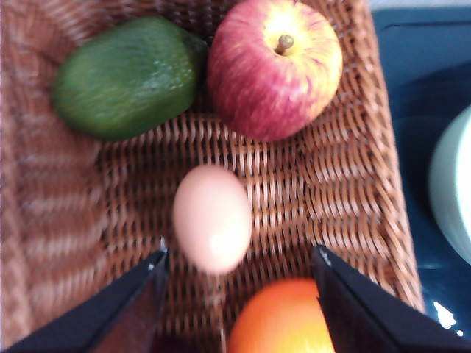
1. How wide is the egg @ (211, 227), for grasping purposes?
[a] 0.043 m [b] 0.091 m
[a]
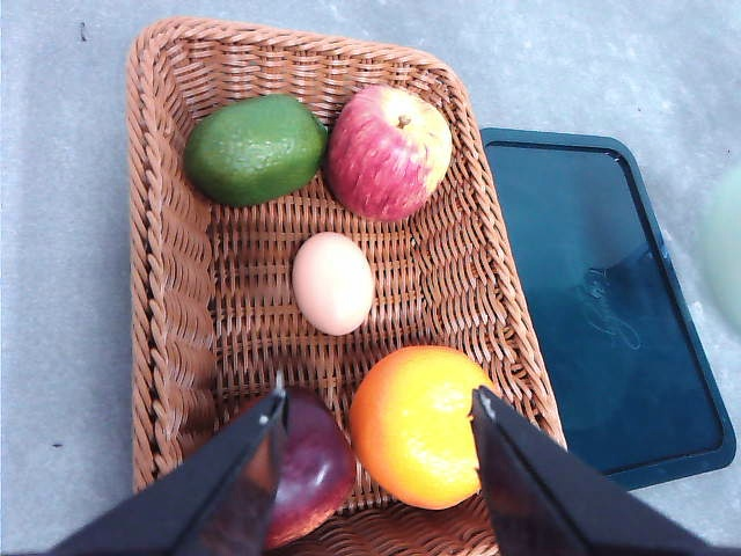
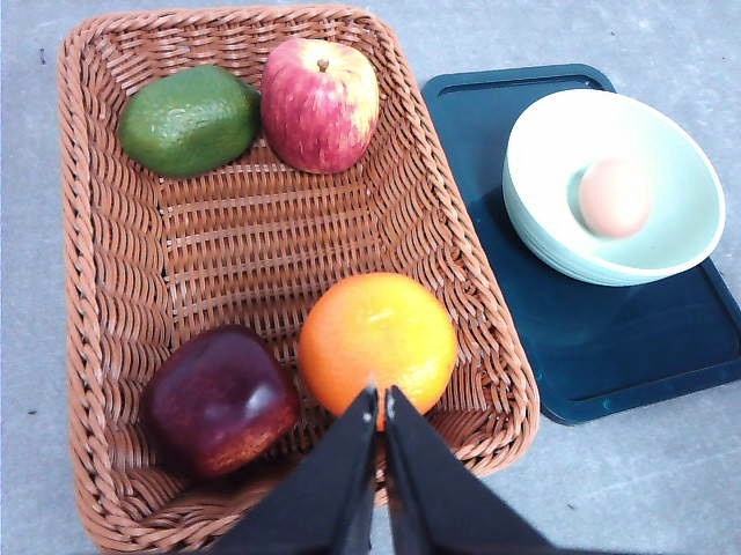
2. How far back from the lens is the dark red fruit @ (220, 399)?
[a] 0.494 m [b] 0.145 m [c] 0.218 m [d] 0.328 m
[c]
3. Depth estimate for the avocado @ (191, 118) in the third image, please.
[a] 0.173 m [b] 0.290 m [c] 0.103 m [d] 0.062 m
[b]
